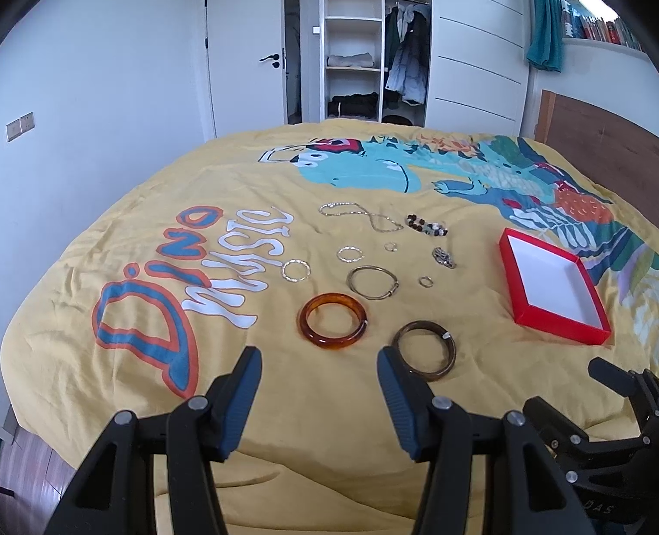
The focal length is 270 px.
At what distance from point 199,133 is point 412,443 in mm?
2633

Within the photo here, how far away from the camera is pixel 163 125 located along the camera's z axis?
60.01 inches

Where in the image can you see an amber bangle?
[332,320]

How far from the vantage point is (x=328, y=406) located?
219 mm

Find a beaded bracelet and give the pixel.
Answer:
[426, 224]

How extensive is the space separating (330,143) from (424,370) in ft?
2.806

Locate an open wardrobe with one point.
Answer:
(380,56)

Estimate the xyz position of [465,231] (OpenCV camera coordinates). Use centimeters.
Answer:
(26.4, -7.2, 46.4)

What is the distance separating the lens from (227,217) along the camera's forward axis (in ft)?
1.556

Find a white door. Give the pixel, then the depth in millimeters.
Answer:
(246,64), 1528 millimeters

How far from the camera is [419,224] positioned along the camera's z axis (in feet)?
1.574

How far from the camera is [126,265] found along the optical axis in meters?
0.367

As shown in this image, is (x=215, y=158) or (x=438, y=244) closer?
(x=438, y=244)

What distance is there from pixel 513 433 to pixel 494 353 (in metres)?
0.256

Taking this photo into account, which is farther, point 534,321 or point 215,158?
point 215,158

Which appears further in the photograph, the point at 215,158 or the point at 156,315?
the point at 215,158

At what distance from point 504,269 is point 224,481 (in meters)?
0.476

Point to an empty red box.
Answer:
(553, 289)

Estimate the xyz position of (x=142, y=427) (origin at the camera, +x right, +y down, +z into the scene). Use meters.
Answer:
(-0.061, 0.051, 0.059)

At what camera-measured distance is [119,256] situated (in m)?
0.390

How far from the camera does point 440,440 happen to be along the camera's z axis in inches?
2.33

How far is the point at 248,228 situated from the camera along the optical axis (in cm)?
44.5

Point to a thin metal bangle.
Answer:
(373, 282)
